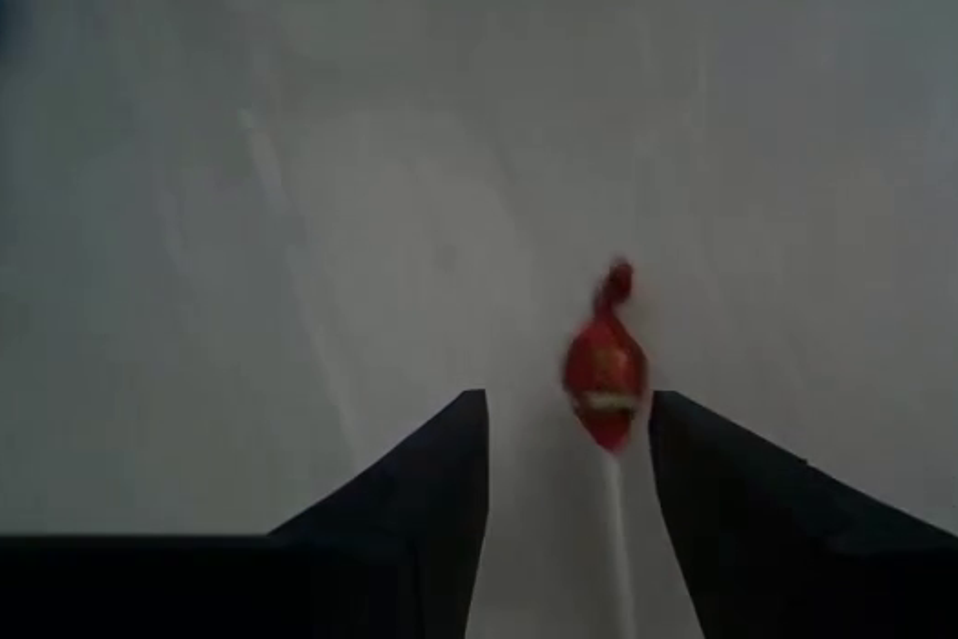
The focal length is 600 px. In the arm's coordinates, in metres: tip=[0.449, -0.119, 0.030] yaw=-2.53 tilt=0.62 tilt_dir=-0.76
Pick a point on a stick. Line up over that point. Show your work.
Stick: at (619, 523)
Going straight down, the gripper lands at: (584, 423)
Error right in the image: about 0.007 m
Error up in the image: about -0.023 m
Image right, in the arm's axes = (cos(yaw), sin(yaw)) = (cos(-2.53), sin(-2.53)) = (-0.819, -0.574)
Image up, in the arm's axes = (-sin(yaw), cos(yaw)) = (0.574, -0.819)
Move = error right * image right + error up * image up = 0.007 * (-0.819, -0.574) + (-0.023) * (0.574, -0.819) = (-0.019, 0.015) m
New position = tip + move = (0.449, -0.119) + (-0.019, 0.015) = (0.430, -0.104) m
Length of the move = sqrt((-0.019)^2 + 0.015^2) = 0.024 m
Lined up before the move (within 0.02 m)? 0.024 >= 0.02, so no
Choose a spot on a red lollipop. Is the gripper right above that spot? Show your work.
Red lollipop: at (604, 373)
Going straight down, the gripper lands at: (584, 423)
Error right in the image: about 0.005 m
Error up in the image: about 0.011 m
Image right, in the arm's axes = (cos(yaw), sin(yaw)) = (cos(-2.53), sin(-2.53)) = (-0.819, -0.574)
Image up, in the arm's axes = (-sin(yaw), cos(yaw)) = (0.574, -0.819)
Move = error right * image right + error up * image up = 0.005 * (-0.819, -0.574) + 0.011 * (0.574, -0.819) = (0.002, -0.012) m
New position = tip + move = (0.449, -0.119) + (0.002, -0.012) = (0.451, -0.131) m
Length of the move = sqrt(0.002^2 + (-0.012)^2) = 0.012 m
Lined up (within 0.02 m)? 0.012 < 0.02, so yes
